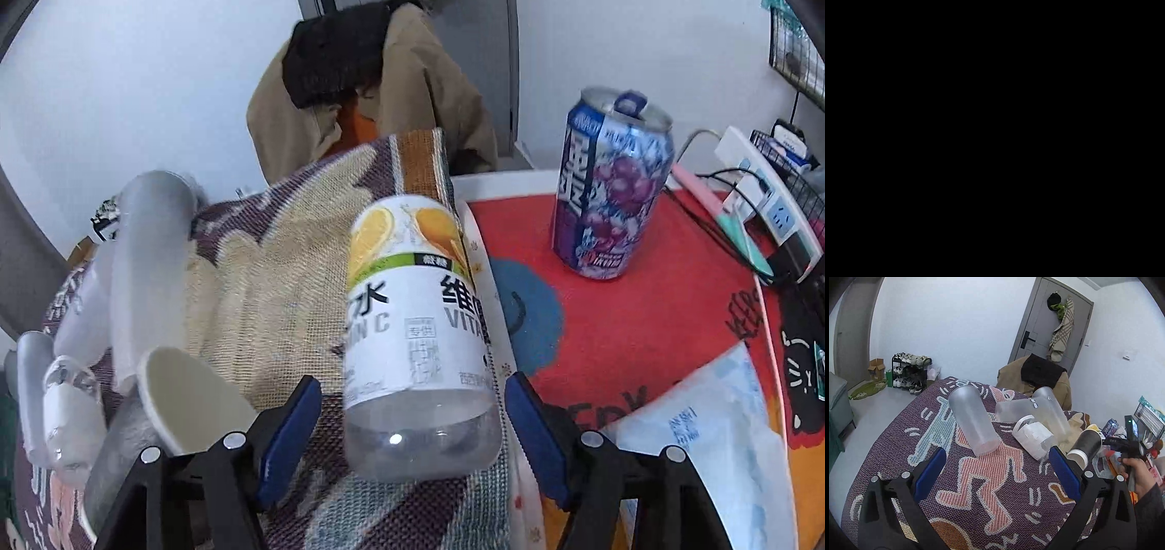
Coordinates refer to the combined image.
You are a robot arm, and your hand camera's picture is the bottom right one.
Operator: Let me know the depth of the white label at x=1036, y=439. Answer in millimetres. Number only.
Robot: 264
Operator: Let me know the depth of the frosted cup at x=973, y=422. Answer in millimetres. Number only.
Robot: 254
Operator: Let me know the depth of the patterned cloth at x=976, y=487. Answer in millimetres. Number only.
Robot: 196
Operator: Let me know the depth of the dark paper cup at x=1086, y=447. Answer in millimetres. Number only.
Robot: 262
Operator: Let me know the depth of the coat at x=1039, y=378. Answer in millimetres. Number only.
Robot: 903
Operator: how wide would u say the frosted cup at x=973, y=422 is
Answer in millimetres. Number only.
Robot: 69
